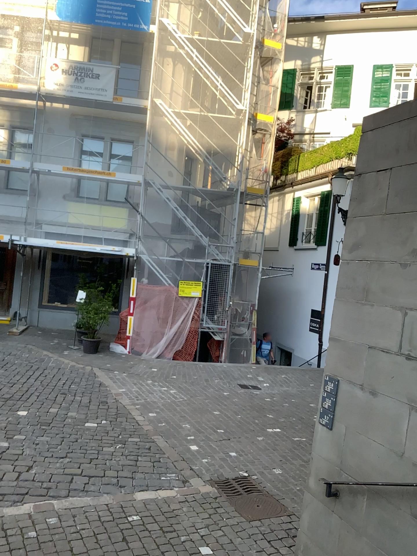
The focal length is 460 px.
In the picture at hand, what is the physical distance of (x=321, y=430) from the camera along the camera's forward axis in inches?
133

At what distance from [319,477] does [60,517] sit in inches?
91.8

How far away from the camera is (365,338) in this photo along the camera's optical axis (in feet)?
9.99

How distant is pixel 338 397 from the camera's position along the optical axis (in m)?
3.22

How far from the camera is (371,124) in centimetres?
318

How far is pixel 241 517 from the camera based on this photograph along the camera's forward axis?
4.36 metres

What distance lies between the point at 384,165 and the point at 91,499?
12.8 ft

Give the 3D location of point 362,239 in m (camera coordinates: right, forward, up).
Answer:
(1.06, 3.19, 0.23)

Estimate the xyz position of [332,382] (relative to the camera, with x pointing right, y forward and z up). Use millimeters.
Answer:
(887, 3307, -785)

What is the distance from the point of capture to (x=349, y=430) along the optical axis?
3.08m

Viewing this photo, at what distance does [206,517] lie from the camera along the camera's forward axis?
14.1 feet

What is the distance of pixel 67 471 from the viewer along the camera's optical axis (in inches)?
193

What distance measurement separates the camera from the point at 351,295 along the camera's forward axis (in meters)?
3.21

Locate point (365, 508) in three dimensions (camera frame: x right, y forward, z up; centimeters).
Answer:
(97, 287, -146)
